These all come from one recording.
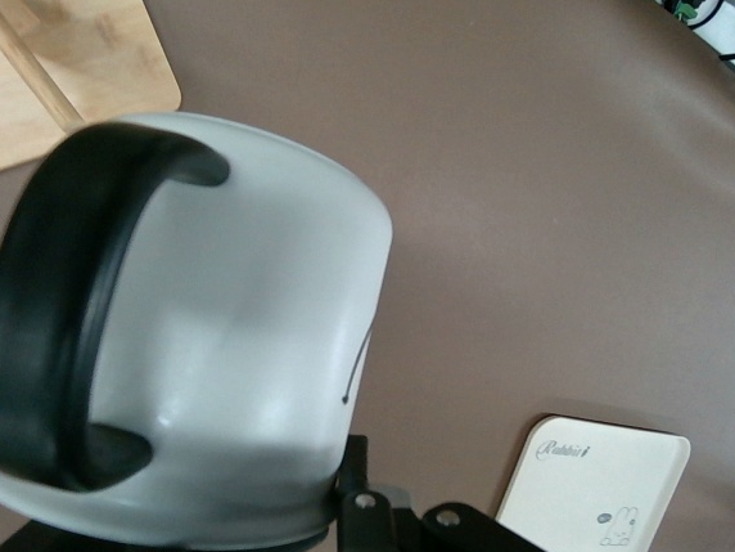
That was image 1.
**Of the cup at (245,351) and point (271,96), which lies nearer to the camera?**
cup at (245,351)

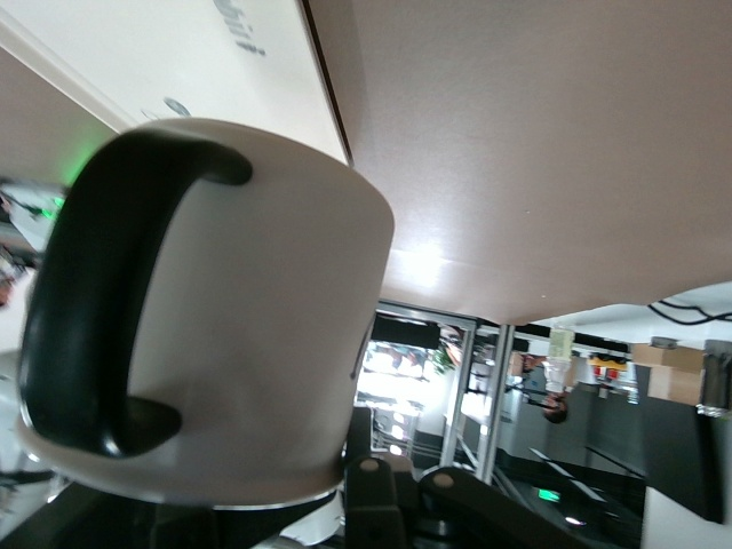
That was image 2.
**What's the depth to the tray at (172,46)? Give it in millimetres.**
273

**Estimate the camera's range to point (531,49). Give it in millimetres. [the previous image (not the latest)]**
477

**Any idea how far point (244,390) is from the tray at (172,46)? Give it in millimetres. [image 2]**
262

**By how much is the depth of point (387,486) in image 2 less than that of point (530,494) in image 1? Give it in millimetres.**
504

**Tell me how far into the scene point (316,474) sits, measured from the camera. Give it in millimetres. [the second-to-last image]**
114

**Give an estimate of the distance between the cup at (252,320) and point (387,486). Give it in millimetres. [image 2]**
53

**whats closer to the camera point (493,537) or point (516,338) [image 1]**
point (493,537)

